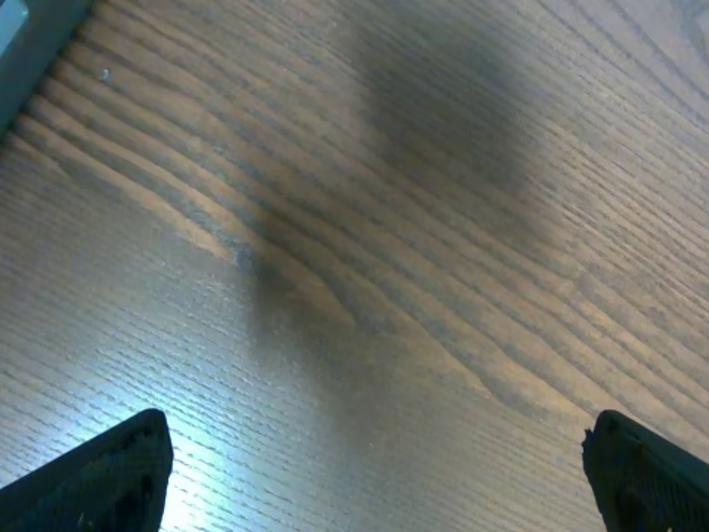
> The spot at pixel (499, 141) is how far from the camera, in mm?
239 mm.
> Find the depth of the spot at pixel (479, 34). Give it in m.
0.243 m.
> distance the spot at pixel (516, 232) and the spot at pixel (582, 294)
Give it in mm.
48 mm.
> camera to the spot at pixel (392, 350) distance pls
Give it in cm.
21.9 cm.
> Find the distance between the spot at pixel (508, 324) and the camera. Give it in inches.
9.0 in.
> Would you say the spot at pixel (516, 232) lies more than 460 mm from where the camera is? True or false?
False.
